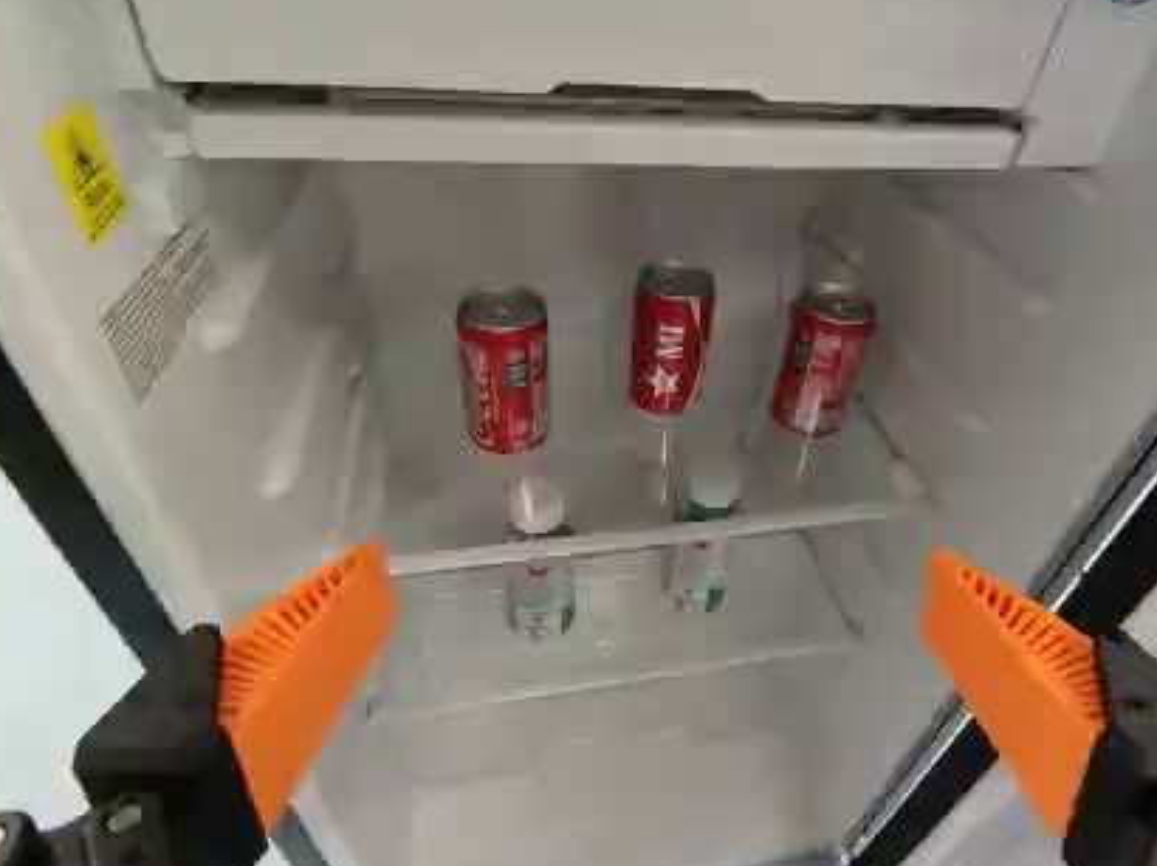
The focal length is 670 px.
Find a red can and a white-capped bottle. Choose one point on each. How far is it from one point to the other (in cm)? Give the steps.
Red can: at (503, 328), depth ~ 40.6 cm
White-capped bottle: at (540, 590), depth ~ 51.8 cm
Difference across the image ~ 18.8 cm
Depth difference = 51.8 - 40.6 = 11.2 cm
Straight-line distance = sqrt(difference across the image**2 + depth difference**2) = sqrt(18.8**2 + 11.2**2) = 21.9 cm
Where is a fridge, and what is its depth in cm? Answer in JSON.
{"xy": [190, 46], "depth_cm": 20.7}
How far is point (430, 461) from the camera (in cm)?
65.4
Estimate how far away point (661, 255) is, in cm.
59.2
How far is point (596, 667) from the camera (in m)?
0.559
